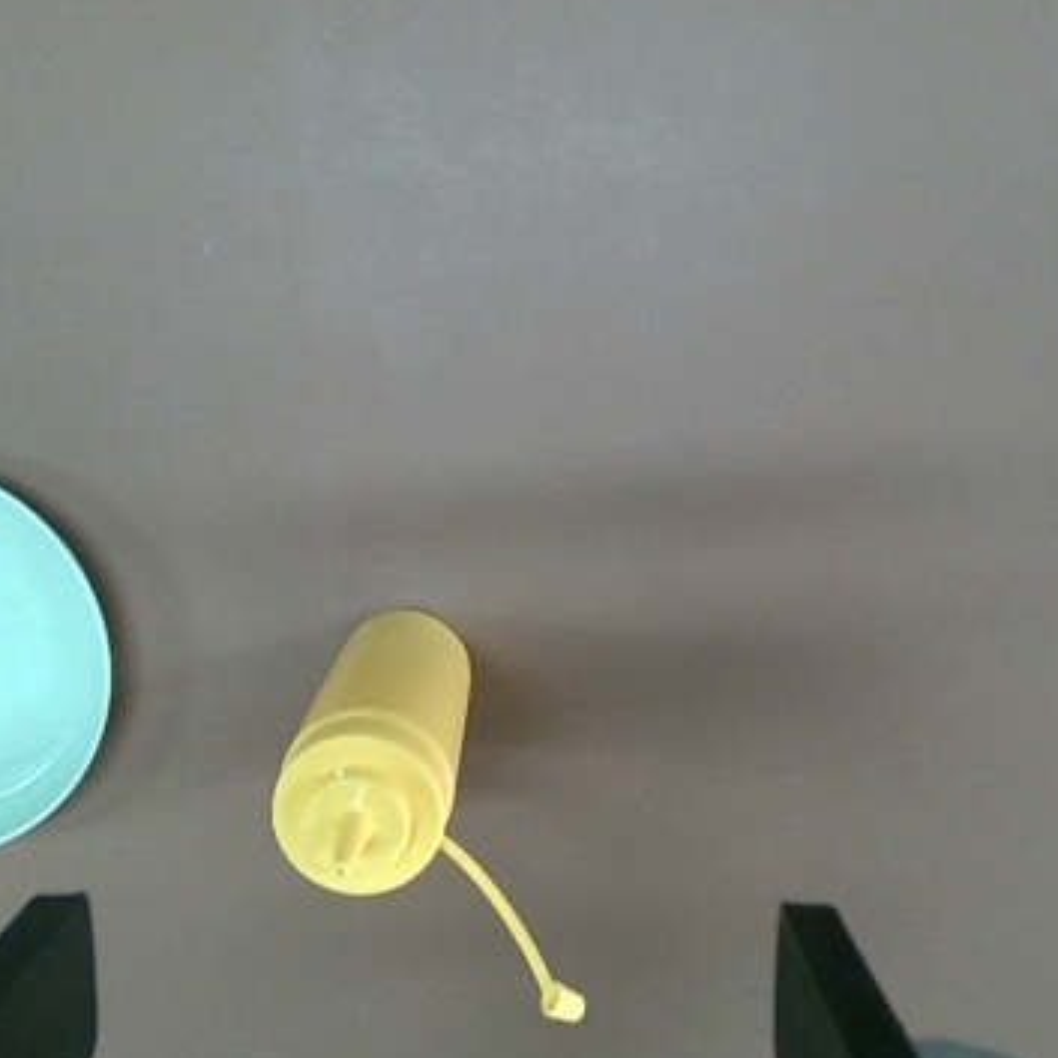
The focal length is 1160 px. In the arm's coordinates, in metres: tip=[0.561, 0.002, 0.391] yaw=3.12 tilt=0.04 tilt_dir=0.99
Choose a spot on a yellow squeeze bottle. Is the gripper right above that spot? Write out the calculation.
Yellow squeeze bottle: pixel (367, 786)
Where the gripper would land: (507, 510)
Offset right in the image ≈ -0.046 m
Offset up in the image ≈ -0.069 m
Image right, in the arm's axes = (cos(yaw), sin(yaw)) = (cos(3.12), sin(3.12)) = (-1.000, 0.022)
Image up, in the arm's axes = (-sin(yaw), cos(yaw)) = (-0.022, -1.000)
Move = offset right × image right + offset up × image up = -0.046 × (-1.000, 0.022) + (-0.069) × (-0.022, -1.000) = (0.048, 0.068) m
Goal = tip + move = (0.561, 0.002) + (0.048, 0.068) = (0.609, 0.070) m
Distance to move = √(0.048² + 0.068²) = 0.083 m
Lined up (within 0.02 m)? 0.083 ≥ 0.02, so no
